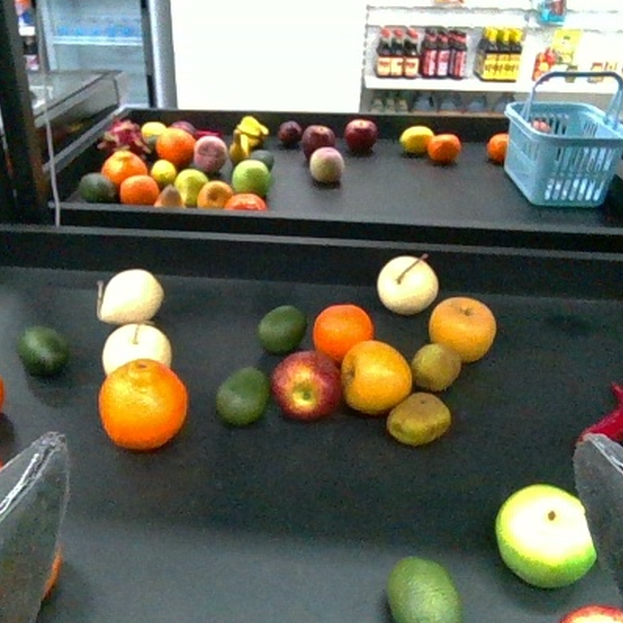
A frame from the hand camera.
### The golden-yellow fruit width?
82 millimeters

### Can you see whether the tray or the golden-yellow fruit is farther from the camera?
the golden-yellow fruit

### Guess how far the blue basket is from the lens.
1229 millimeters

